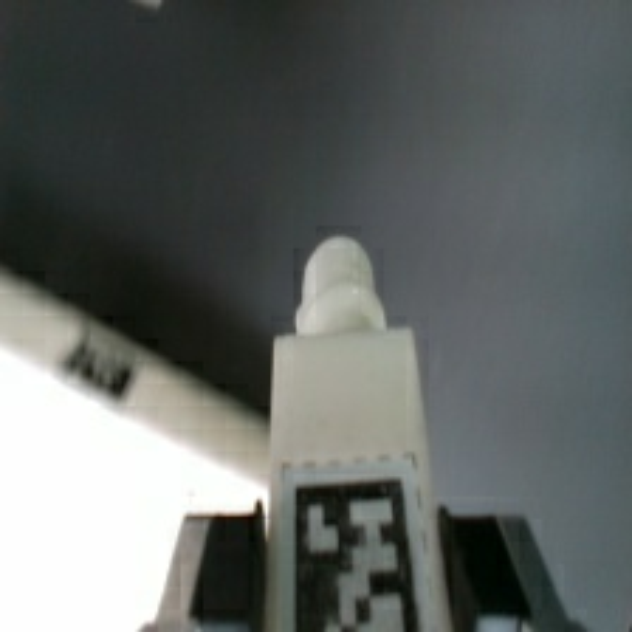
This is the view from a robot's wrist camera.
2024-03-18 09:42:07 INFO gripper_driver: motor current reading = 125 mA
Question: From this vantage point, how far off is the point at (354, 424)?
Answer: 8.5 cm

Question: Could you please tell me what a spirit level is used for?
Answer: A spirit level is used to check whether a surface is perfectly horizontal or vertical.

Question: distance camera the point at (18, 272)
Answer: 17.2 cm

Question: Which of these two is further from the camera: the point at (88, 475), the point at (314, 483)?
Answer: The point at (88, 475)

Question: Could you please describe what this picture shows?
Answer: A pale, blocky object with a rounded tip and a black-and-white square-patterned marker is held between dark gripper fingers, against a blurry dark grey background with a pale strip and a bright white area at the lower left.

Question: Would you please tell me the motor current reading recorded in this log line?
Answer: The recorded motor current is 125 mA.

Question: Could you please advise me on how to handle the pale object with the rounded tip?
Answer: Grip its flat sides gently.

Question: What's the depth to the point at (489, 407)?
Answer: 19.7 cm

